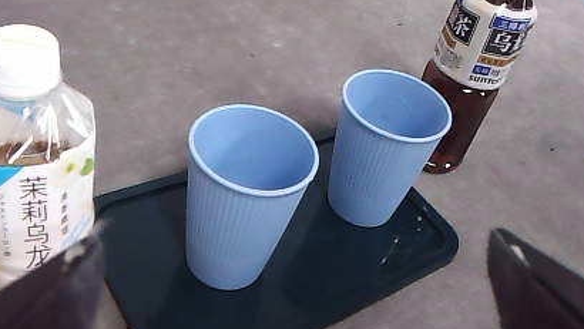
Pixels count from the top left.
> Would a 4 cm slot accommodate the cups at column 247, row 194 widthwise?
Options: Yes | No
No
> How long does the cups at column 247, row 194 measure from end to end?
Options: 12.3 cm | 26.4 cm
12.3 cm
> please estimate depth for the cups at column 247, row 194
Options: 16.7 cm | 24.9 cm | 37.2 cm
37.2 cm
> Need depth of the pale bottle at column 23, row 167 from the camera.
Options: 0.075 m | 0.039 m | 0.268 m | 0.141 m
0.268 m
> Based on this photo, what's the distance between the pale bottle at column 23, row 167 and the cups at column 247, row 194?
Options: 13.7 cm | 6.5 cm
13.7 cm
